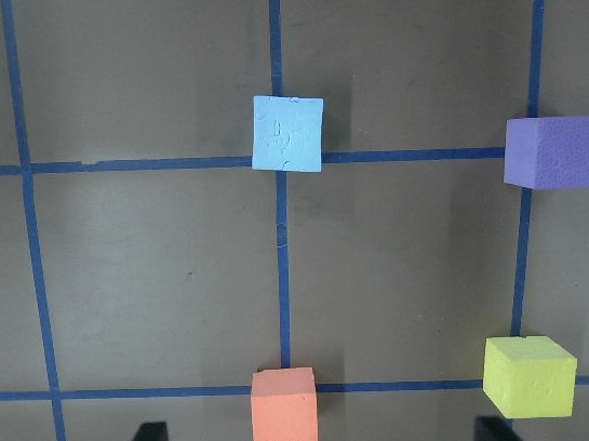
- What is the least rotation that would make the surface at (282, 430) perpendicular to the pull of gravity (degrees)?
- 2°.
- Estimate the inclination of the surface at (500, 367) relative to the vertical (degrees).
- 1°.
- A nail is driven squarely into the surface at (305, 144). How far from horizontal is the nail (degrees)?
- 89°.
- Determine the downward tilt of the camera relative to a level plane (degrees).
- 81°.
